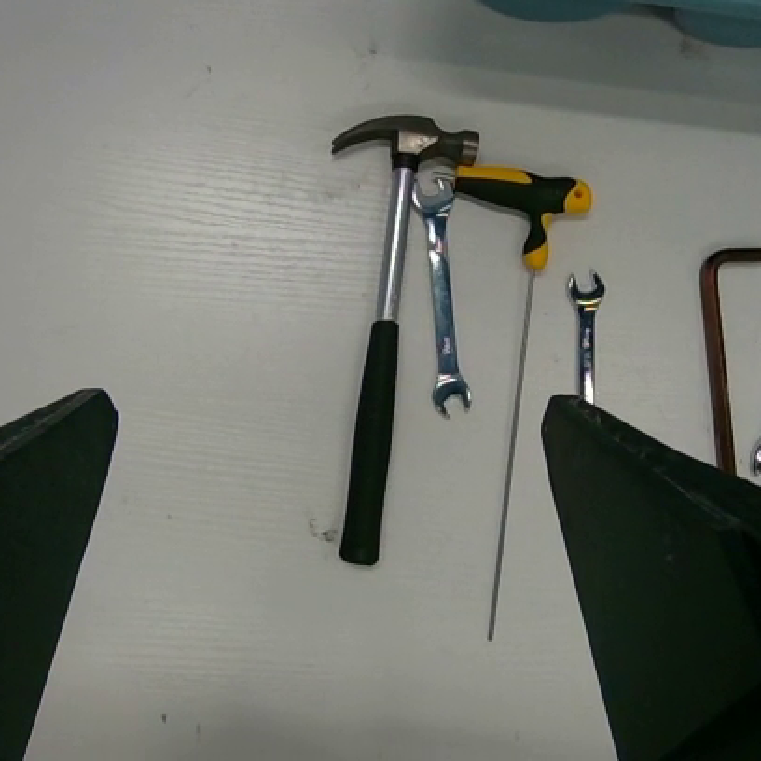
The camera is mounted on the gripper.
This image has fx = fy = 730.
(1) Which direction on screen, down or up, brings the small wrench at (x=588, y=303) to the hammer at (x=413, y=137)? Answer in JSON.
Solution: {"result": "up"}
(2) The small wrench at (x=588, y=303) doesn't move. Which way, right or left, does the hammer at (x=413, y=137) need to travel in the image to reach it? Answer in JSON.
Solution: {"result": "right"}
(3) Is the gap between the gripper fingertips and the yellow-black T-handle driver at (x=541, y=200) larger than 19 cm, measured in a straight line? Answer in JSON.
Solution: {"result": true}
